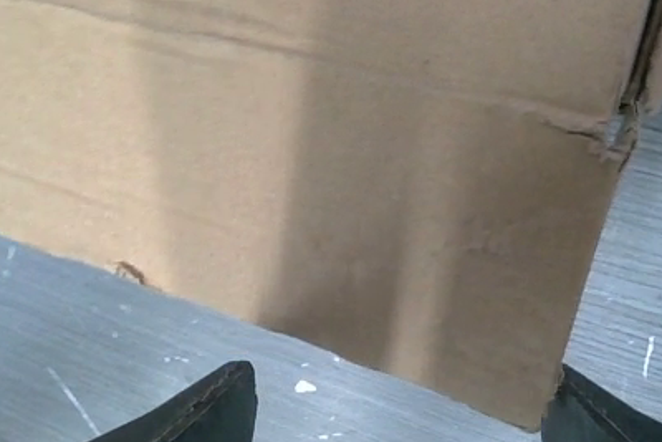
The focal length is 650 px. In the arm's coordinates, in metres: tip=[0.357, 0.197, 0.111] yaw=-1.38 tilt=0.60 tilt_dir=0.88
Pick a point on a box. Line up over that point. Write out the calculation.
Box: at (336, 115)
Going straight down, the gripper lands at: (502, 238)
Error right in the picture: about 0.002 m
Error up in the picture: about 0.061 m
Picture right, in the arm's axes = (cos(yaw), sin(yaw)) = (cos(-1.38), sin(-1.38)) = (0.190, -0.982)
Picture up, in the arm's axes = (-sin(yaw), cos(yaw)) = (0.982, 0.190)
Move = error right * picture right + error up * picture up = 0.002 * (0.190, -0.982) + 0.061 * (0.982, 0.190) = (0.060, 0.010) m
Target = tip + move = (0.357, 0.197) + (0.060, 0.010) = (0.417, 0.207) m
Length of the move = sqrt(0.060^2 + 0.010^2) = 0.061 m
Lined up already (within 0.02 m)? 0.061 >= 0.02, so no
